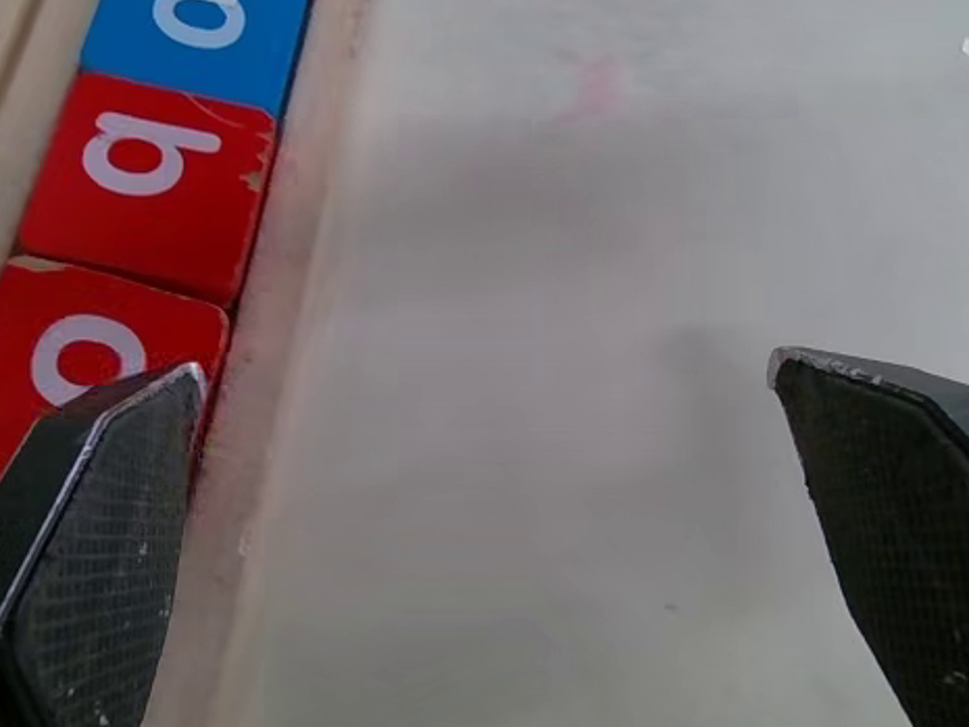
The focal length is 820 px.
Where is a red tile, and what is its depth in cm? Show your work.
Pixel: (151, 186)
Edge pixels: (48, 155), (259, 213)
Size in the image = √((259 − 48)² + (213 − 155)²) = 219 px
Actual size ≈ 3.2 cm
Depth = focal length × actual size / size in the image = 820 × 3.2 / 219 = 12.0 cm
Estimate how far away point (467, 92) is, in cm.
14.8
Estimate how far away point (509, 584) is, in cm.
11.7
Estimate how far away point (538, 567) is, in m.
0.118
